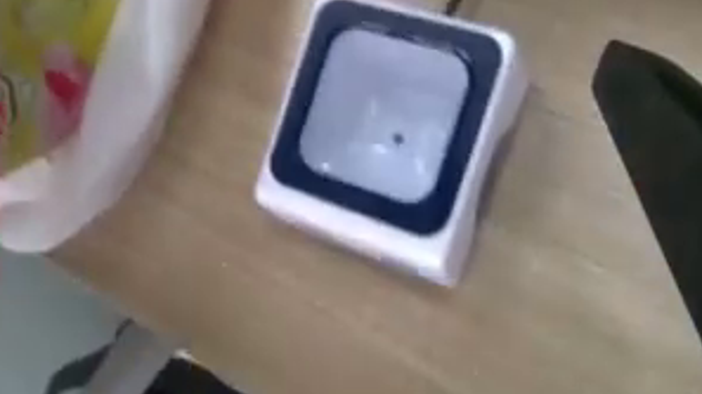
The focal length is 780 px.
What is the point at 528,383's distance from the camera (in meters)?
0.358

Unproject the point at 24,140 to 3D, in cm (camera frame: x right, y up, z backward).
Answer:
(-15.6, 2.6, -35.2)

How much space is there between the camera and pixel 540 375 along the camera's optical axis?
35.7 centimetres

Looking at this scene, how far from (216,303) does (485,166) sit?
5.90 inches

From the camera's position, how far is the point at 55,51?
0.355 metres

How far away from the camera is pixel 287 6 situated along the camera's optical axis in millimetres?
411

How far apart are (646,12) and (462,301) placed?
155 millimetres

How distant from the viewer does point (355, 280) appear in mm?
380

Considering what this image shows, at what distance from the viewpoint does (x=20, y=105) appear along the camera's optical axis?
34.0cm

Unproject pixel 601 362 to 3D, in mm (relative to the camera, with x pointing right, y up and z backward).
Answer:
(102, -68, -353)

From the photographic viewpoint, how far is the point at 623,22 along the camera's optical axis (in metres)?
0.370

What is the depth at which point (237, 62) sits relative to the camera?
0.414 meters

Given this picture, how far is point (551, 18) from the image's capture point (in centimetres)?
37.8

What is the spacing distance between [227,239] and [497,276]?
13.2cm

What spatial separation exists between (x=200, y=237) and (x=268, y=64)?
0.323 feet

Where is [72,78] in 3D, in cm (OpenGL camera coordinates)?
(-14.0, 5.9, -37.0)

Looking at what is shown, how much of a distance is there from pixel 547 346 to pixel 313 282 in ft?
0.353
